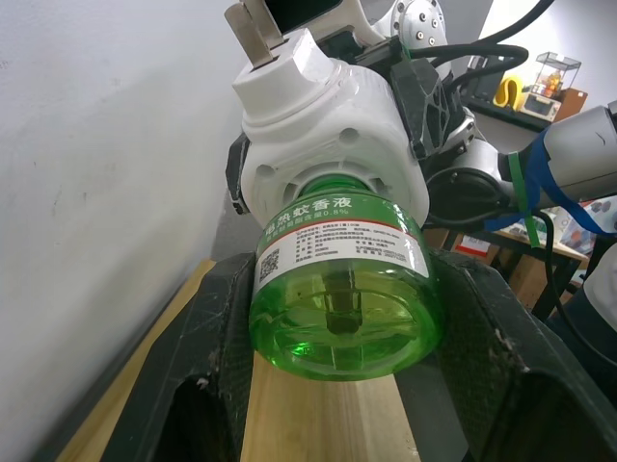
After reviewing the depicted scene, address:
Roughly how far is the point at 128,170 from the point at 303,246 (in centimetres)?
33.4

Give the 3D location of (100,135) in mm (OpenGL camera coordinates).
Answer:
(-172, 79, -310)

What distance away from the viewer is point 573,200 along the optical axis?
26.5 centimetres

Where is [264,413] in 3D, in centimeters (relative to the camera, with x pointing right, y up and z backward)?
(-3.2, -13.3, -27.4)

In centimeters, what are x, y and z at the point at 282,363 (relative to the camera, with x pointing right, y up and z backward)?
(-0.6, -3.0, -8.5)

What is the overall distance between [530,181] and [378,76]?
8.12 inches

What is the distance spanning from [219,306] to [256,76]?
0.060 metres

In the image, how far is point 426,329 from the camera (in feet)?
0.254

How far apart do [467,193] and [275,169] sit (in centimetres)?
19.8

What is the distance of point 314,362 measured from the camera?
0.085 m

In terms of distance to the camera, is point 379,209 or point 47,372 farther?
point 47,372

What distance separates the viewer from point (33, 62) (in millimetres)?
233

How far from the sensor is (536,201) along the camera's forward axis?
0.271 meters

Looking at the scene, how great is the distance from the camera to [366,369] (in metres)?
0.088

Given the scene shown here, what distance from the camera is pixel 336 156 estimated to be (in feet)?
0.342

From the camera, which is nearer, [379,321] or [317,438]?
[379,321]

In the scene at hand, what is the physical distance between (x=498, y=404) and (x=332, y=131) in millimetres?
71

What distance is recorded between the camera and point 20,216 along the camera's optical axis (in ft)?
0.803

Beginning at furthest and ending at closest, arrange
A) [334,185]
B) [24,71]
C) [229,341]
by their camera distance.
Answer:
1. [24,71]
2. [334,185]
3. [229,341]

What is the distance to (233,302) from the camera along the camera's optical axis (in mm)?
71

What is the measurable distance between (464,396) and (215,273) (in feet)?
0.177

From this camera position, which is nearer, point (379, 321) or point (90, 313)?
point (379, 321)

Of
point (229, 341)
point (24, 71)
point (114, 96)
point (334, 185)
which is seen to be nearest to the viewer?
point (229, 341)
